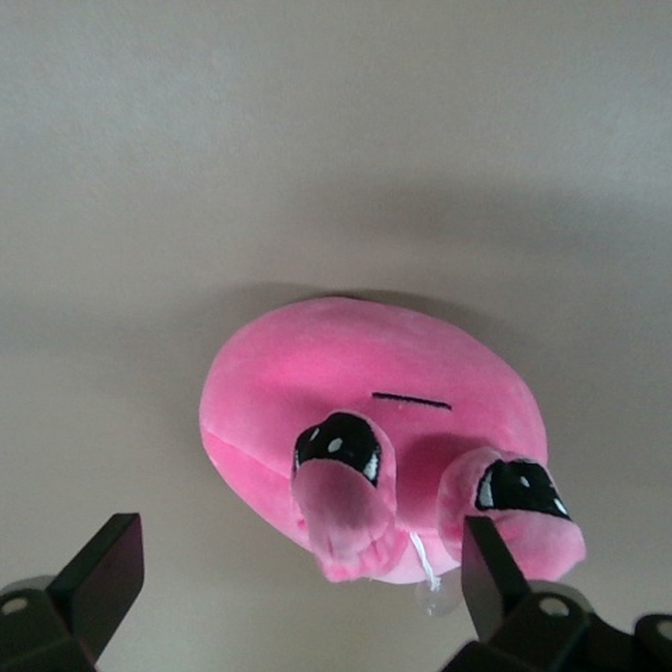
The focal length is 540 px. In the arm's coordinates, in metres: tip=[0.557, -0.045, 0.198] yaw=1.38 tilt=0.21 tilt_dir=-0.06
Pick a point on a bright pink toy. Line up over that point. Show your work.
Bright pink toy: pixel (361, 420)
Going straight down, the gripper lands at: (304, 481)
Offset right in the picture ≈ 0.023 m
Offset up in the picture ≈ 0.014 m
Picture right, in the arm's axes = (cos(yaw), sin(yaw)) = (cos(1.38), sin(1.38)) = (0.190, 0.982)
Picture up, in the arm's axes = (-sin(yaw), cos(yaw)) = (-0.982, 0.190)
Move = offset right · picture right + offset up · picture up = 0.023 · (0.190, 0.982) + 0.014 · (-0.982, 0.190) = (-0.009, 0.025) m
New position = tip + move = (0.557, -0.045) + (-0.009, 0.025) = (0.548, -0.020) m
Distance to move = √((-0.009)² + 0.025²) = 0.027 m
Lined up before moving (within 0.02 m)? 0.027 ≥ 0.02, so no
